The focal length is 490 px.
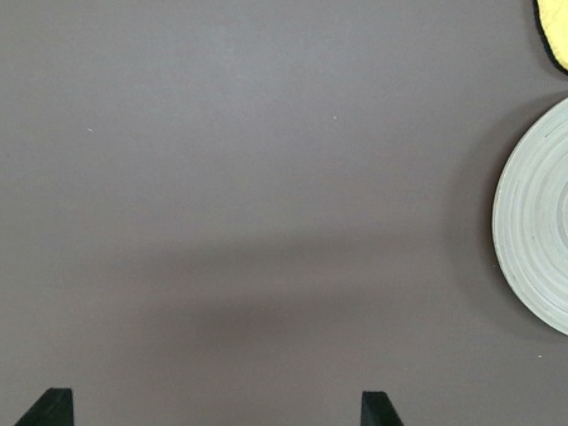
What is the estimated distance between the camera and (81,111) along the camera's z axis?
0.542 meters

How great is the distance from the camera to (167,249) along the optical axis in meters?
0.567

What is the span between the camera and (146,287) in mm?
572

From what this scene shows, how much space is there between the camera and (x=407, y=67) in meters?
0.554

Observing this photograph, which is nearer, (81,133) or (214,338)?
(81,133)

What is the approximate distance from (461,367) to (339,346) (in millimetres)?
152

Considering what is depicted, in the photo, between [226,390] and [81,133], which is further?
[226,390]

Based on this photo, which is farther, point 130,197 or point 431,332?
point 431,332

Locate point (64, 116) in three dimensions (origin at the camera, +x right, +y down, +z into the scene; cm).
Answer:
(-25.2, -11.1, 54.2)

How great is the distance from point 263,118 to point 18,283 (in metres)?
0.354

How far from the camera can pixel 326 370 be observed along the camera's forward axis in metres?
0.599

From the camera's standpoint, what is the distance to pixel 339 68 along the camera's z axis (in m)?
0.551

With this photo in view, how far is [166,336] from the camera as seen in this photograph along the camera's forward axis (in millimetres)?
582

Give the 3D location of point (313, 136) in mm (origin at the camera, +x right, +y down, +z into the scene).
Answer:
(33, -87, 559)

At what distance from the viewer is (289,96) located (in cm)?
55.2

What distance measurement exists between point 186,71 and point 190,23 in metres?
0.052

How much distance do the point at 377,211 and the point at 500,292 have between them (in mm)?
179

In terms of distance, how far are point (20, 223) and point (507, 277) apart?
0.566m

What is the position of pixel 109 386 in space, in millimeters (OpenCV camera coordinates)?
(-217, 216, 589)

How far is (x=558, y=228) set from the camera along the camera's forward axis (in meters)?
0.570

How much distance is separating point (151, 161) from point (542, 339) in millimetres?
515
